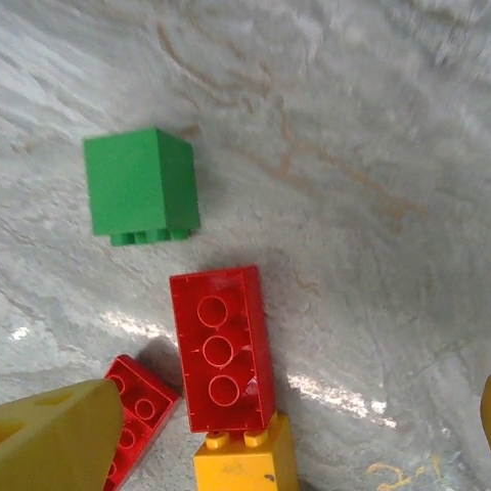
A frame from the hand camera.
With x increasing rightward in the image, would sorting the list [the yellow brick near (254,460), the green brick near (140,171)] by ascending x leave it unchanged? no
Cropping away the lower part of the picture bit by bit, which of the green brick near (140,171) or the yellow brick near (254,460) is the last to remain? the green brick
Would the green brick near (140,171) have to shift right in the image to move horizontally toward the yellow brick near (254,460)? yes
